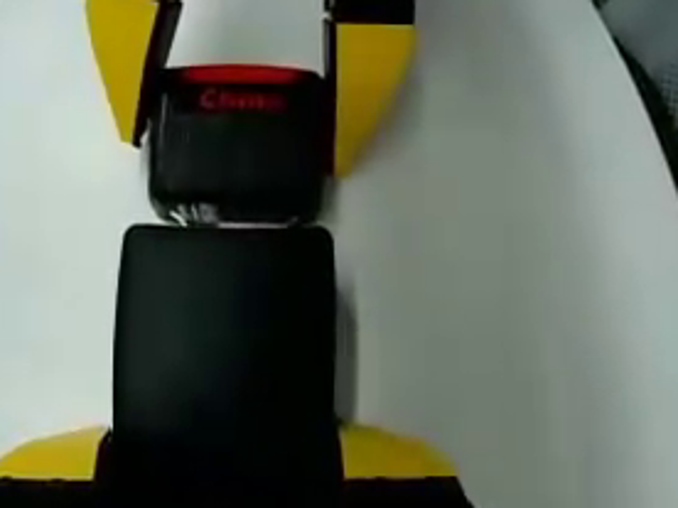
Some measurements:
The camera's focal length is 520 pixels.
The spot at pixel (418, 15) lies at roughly 0.186 metres from the camera.
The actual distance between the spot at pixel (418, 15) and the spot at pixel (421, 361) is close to 0.128 metres.
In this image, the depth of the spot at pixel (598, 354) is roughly 0.149 metres.
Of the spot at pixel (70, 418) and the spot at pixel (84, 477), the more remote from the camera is the spot at pixel (70, 418).
